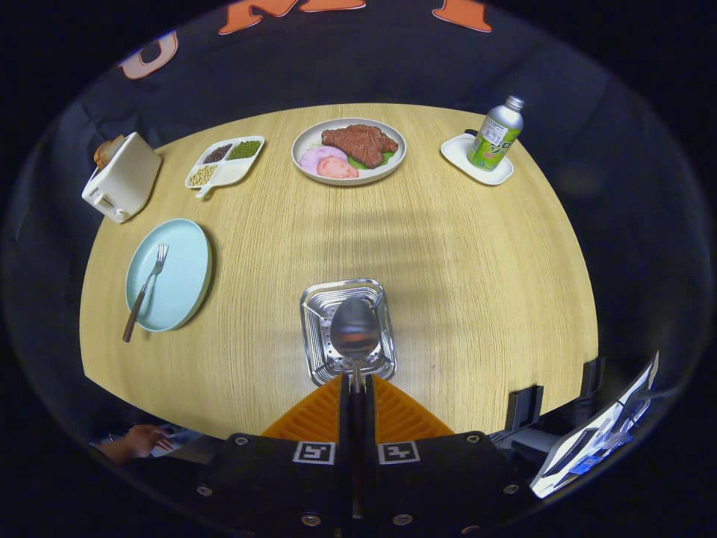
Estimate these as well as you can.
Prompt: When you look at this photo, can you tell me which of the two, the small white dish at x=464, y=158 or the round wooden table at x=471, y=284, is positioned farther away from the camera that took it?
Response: the small white dish

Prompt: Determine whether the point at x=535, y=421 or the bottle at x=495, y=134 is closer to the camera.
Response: the point at x=535, y=421

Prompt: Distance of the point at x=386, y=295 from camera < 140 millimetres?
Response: nope

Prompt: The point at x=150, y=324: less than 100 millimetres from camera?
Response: nope

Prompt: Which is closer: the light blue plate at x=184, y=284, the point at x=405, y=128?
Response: the light blue plate at x=184, y=284

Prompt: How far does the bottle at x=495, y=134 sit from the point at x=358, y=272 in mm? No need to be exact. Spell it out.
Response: three hundred forty-five millimetres

